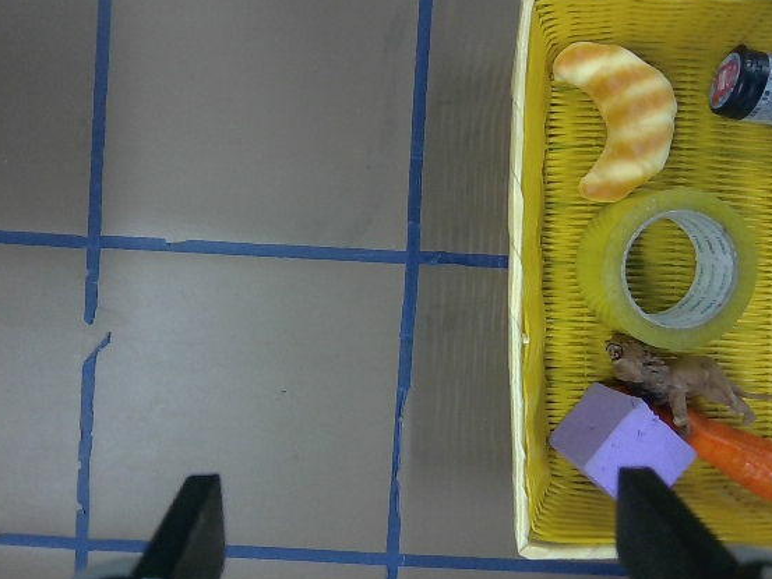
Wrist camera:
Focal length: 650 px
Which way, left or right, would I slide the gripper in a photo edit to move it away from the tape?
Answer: Left.
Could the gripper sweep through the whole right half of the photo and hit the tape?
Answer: Yes.
